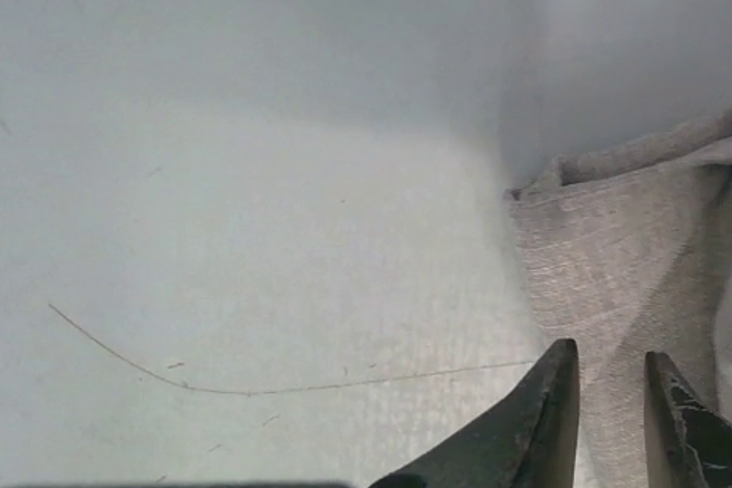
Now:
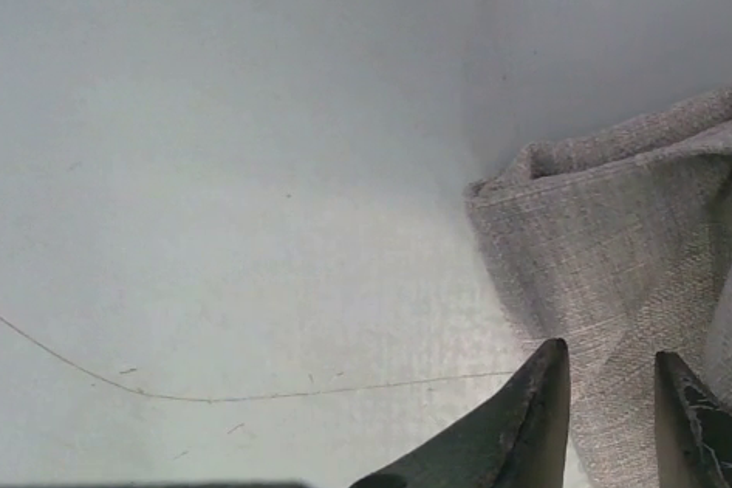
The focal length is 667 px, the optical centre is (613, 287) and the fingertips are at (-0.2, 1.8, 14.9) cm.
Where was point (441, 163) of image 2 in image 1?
[478, 173]
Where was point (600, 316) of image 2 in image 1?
[618, 303]
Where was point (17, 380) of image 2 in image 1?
[68, 375]
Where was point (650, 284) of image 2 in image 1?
[659, 275]
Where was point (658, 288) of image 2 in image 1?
[662, 281]
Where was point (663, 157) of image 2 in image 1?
[677, 166]
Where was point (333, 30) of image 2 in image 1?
[394, 57]
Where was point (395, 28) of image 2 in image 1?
[446, 57]
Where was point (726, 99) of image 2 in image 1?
[720, 121]
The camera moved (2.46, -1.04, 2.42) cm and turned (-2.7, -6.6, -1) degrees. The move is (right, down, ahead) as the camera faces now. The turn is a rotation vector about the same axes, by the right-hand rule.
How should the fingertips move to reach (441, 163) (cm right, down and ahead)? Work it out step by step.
Same point in image 1: (478, 173)
Lens distortion: small
Corrected for the turn = (478, 173) rotated by (2.7, 6.6, 1) degrees = (558, 141)
Shift in x = 558 - 441 = 117 px
Pixels from centre = 558 - 613 = -55 px
Depth = (focal length × move right - pixels from centre × move ahead) / shift = (667 × 2.46 - (-55) × 2.42) / 117 = (1640.82 - (-133.1)) / 117 = 1773.92 / 117 = 15.2 cm
Right of the camera = (x - centre x) × depth / focal length = (441 - 613) × 15.2 / 667 = -3.9 cm
Down from the camera = (y - centre y) × depth / focal length = (163 - 287) × 15.2 / 667 = -2.8 cm
Offset = (right, down, depth) - fingertips = (-3.9, -2.8, 15.2) - (-0.2, 1.8, 14.9) = (-3.7, -4.6, 0.3) cm
Between the fingers? no
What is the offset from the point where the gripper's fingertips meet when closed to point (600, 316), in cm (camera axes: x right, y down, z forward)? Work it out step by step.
Same point in image 1: (618, 303)
Lens distortion: small
Corrected for the turn = (618, 303) rotated by (2.7, 6.6, 1) degrees = (695, 272)
Shift in x = 695 - 600 = 95 px
Pixels from centre = 695 - 613 = 82 px
Depth = (focal length × move right - pixels from centre × move ahead) / shift = (667 × 2.46 - 82 × 2.42) / 95 = (1640.82 - 198.44) / 95 = 1442.38 / 95 = 15.2 cm
Right of the camera = (x - centre x) × depth / focal length = (600 - 613) × 15.2 / 667 = -0.3 cm
Down from the camera = (y - centre y) × depth / focal length = (316 - 287) × 15.2 / 667 = 0.7 cm
Offset = (right, down, depth) - fingertips = (-0.3, 0.7, 15.2) - (-0.2, 1.8, 14.9) = (-0.1, -1.1, 0.3) cm
Between the fingers? maybe
